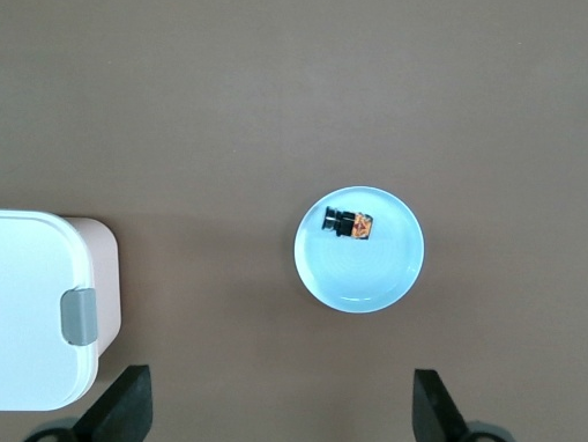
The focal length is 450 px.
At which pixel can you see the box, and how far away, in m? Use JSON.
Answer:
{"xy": [13, 308], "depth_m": 0.525}

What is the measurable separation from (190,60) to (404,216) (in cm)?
37.5

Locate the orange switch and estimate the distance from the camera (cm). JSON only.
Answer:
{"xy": [350, 223], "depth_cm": 62.8}

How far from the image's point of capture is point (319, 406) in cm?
69.4

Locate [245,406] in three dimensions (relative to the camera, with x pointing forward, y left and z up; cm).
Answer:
(70.0, 7.5, -28.8)

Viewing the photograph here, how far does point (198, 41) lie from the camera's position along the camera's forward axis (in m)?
0.62

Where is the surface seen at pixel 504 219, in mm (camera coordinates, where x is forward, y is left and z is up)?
(639, -308, 2)

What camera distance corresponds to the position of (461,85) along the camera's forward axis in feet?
2.02

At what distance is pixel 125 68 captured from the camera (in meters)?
0.64

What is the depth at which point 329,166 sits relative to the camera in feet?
2.10

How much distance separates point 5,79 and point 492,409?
0.87m

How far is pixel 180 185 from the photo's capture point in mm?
654

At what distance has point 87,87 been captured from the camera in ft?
2.10

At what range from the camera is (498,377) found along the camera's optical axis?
26.50 inches

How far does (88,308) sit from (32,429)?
0.33m

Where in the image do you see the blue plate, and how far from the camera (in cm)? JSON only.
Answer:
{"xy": [365, 273], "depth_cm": 66.1}

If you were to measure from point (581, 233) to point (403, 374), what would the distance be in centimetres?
33.9

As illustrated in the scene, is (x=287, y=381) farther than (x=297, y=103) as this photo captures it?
Yes

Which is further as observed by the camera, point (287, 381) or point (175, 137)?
point (287, 381)
